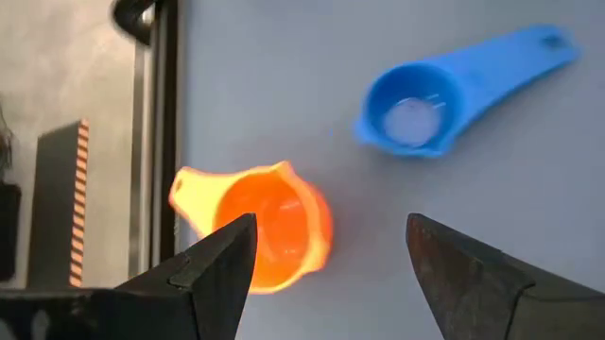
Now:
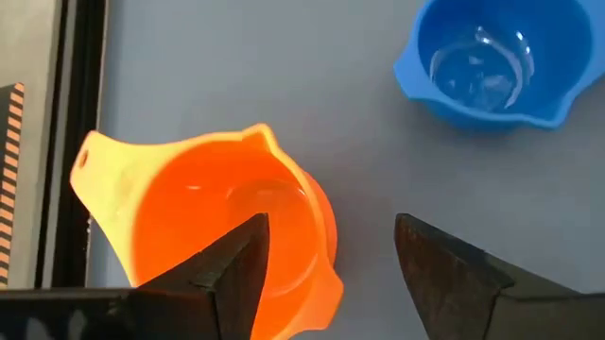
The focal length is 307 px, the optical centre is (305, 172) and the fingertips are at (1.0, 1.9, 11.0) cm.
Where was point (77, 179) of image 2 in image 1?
[178, 197]
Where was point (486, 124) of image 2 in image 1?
[407, 155]
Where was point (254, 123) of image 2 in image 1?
[279, 160]
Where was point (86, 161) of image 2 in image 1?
[180, 186]
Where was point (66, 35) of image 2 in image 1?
[158, 97]
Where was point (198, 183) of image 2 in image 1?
[247, 200]
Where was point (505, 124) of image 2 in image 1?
[414, 155]
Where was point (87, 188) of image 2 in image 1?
[184, 203]
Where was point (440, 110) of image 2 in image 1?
[381, 148]
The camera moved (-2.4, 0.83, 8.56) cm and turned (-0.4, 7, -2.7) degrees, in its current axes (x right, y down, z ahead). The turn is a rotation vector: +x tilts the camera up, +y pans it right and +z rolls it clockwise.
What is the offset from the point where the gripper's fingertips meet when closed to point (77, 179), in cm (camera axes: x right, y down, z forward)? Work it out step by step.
In image 1: (178, 197)
Lens distortion: small
Without the rotation = (178, 197) rotated by (0.4, -7, 2.7) degrees = (131, 189)
Parallax in x = 131 − 77 = 54 px
Pixels from centre = 131 − 305 = -174 px
Depth = (focal length × move right − pixels from centre × move ahead) / parallax = (307 × (-2.4) − (-174) × 8.56) / 54 = (-736.8 − (-1489.44)) / 54 = 752.64 / 54 = 13.9 cm
Right of the camera = (x − centre x) × depth / focal length = (77 − 305) × 13.9 / 307 = -10.3 cm
Down from the camera = (y − centre y) × depth / focal length = (179 − 172) × 13.9 / 307 = 0.3 cm
Offset = (right, down, depth) − fingertips = (-10.3, 0.3, 13.9) − (1.0, 1.9, 11.0) = (-11.3, -1.6, 2.9) cm
Between the fingers? no
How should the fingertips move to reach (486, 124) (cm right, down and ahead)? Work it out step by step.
In image 1: (407, 155)
Lens distortion: small
Without the rotation = (407, 155) rotated by (0.4, -7, 2.7) degrees = (368, 157)
Parallax in x = 368 − 486 = -118 px
Pixels from centre = 368 − 305 = 63 px
Depth = (focal length × move right − pixels from centre × move ahead) / parallax = (307 × (-2.4) − 63 × 8.56) / (-118) = (-736.8 − 539.28) / (-118) = -1276.08 / (-118) = 10.8 cm
Right of the camera = (x − centre x) × depth / focal length = (486 − 305) × 10.8 / 307 = 6.4 cm
Down from the camera = (y − centre y) × depth / focal length = (124 − 172) × 10.8 / 307 = -1.7 cm
Offset = (right, down, depth) − fingertips = (6.4, -1.7, 10.8) − (1.0, 1.9, 11.0) = (5.4, -3.6, -0.2) cm
Between the fingers? no
